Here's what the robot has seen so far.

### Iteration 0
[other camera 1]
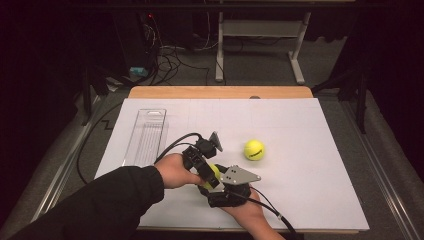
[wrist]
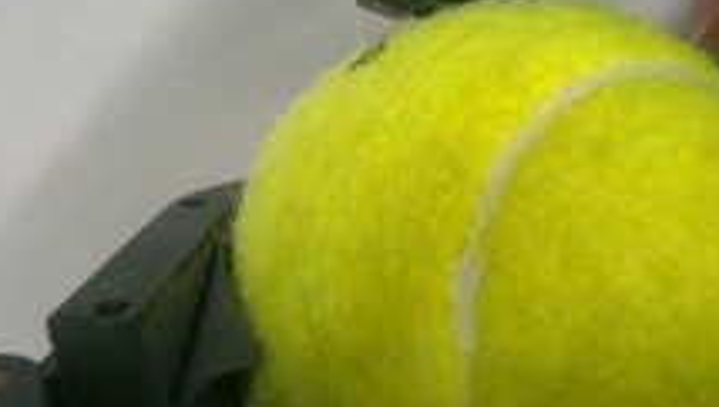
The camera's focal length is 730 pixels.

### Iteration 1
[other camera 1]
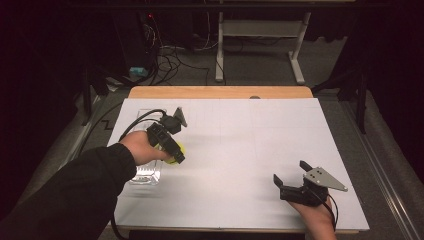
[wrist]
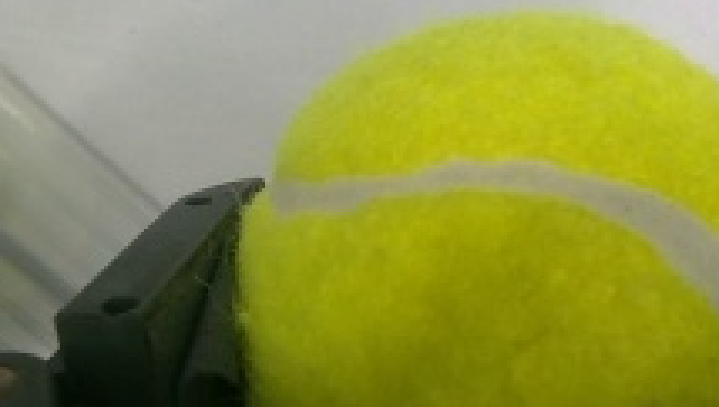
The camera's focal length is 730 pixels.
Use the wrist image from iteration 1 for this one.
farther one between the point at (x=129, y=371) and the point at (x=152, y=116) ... point at (x=152, y=116)
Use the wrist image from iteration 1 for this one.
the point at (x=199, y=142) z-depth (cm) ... 19.7
